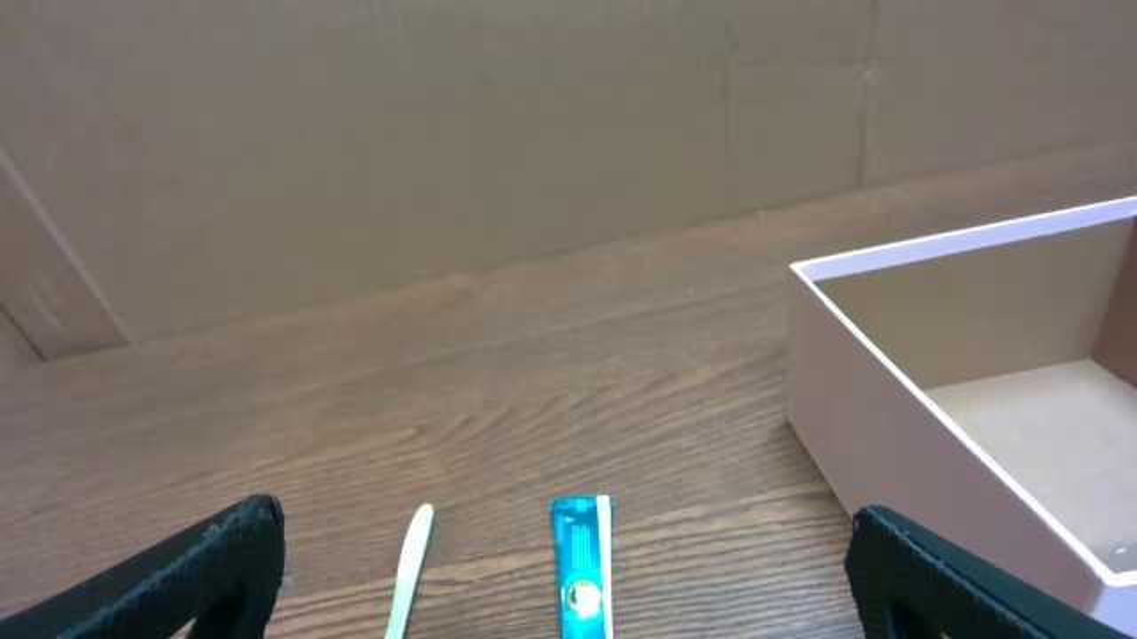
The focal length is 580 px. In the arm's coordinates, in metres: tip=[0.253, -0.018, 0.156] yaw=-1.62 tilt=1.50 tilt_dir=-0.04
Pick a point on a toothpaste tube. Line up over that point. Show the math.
Toothpaste tube: at (581, 513)
Where the gripper would land: below the picture
Gap right in the picture ~ -0.020 m
Gap up in the picture ~ 0.144 m
Picture right, in the arm's axes = (cos(yaw), sin(yaw)) = (cos(-1.62), sin(-1.62)) = (-0.049, -0.999)
Picture up, in the arm's axes = (-sin(yaw), cos(yaw)) = (0.999, -0.049)
Move = gap right * picture right + gap up * picture up = -0.020 * (-0.049, -0.999) + 0.144 * (0.999, -0.049) = (0.145, 0.013) m
New position = tip + move = (0.253, -0.018) + (0.145, 0.013) = (0.398, -0.005) m
Distance to move = sqrt(0.145**2 + 0.013**2) = 0.146 m
Lined up already (within 0.02 m)? 0.146 >= 0.02, so no
